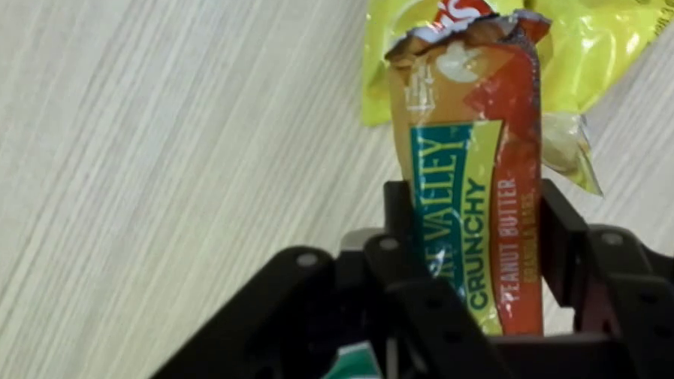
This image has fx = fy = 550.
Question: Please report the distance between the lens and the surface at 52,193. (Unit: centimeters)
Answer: around 34.6 centimeters

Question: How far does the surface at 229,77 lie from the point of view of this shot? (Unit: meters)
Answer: around 0.320 meters

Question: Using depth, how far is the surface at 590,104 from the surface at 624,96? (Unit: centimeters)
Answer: around 8.8 centimeters

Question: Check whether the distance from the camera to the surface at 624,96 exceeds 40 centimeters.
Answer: no

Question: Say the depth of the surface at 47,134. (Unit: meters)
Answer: around 0.337 meters

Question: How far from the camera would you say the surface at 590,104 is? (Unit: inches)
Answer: around 9.2 inches

